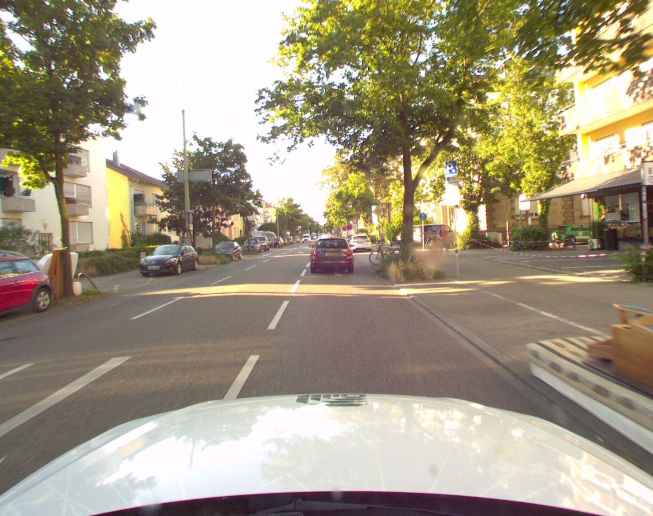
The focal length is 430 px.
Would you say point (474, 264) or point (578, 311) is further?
point (474, 264)

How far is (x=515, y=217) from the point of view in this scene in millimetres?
34376

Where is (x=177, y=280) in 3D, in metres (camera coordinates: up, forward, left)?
(-0.89, 17.47, 6.08)

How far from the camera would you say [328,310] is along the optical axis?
8630mm

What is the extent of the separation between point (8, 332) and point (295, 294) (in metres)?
5.97

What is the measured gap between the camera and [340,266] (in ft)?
52.8

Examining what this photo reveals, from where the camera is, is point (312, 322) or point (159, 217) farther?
point (159, 217)

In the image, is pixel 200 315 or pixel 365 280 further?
pixel 365 280

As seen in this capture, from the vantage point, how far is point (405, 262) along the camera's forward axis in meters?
13.7

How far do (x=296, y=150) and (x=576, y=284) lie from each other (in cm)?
980

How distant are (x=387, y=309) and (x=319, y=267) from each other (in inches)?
306

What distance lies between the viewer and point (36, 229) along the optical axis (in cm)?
2713

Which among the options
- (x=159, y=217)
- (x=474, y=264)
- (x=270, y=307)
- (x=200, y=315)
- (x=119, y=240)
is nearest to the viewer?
(x=200, y=315)

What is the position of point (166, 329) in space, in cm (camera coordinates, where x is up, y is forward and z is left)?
(-117, 730, 271)

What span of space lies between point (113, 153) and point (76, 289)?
121ft

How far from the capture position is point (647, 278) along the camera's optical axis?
9.81 m

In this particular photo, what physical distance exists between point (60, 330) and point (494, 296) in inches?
341

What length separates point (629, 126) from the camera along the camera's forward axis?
63.7 feet

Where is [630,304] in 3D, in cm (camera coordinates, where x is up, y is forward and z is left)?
(-45, 426, -300)

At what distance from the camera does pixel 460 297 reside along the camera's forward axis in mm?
9614

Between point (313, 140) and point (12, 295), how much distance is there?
33.0 feet

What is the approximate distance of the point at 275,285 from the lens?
1307 cm

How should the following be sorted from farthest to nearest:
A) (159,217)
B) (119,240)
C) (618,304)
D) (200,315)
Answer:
(159,217)
(119,240)
(200,315)
(618,304)
